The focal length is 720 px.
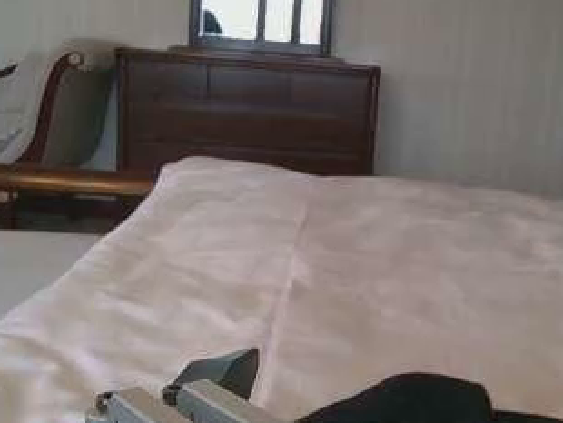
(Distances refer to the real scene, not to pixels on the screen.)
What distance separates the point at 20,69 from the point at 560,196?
2.740 metres

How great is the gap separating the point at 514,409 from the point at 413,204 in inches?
31.64

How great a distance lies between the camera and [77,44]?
3.018 metres

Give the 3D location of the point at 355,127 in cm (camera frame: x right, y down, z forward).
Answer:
(33.5, -37.6, 321.1)

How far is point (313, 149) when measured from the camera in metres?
3.238

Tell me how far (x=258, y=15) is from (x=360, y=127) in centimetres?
83.7

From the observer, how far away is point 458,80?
11.834 ft

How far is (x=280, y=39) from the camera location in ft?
11.782

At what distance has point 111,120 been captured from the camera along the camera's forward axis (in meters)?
3.578

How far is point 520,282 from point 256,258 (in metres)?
0.358

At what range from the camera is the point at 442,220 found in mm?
1257

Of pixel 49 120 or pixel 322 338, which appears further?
pixel 49 120

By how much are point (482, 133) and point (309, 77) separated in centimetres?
105.7

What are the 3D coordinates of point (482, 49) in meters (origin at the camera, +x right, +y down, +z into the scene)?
(1.030, -0.831, 3.565)

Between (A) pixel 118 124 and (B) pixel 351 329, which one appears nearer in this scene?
(B) pixel 351 329

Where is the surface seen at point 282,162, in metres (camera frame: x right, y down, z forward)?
(0.012, -0.221, 3.269)

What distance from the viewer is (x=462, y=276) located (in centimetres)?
95.8

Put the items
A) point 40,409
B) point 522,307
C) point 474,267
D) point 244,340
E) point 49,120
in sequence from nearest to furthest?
point 40,409, point 244,340, point 522,307, point 474,267, point 49,120

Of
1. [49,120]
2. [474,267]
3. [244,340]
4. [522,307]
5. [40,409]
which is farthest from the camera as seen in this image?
[49,120]

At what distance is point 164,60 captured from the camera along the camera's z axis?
319.8 centimetres

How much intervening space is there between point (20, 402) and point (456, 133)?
331.6 centimetres

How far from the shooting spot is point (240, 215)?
1.219m
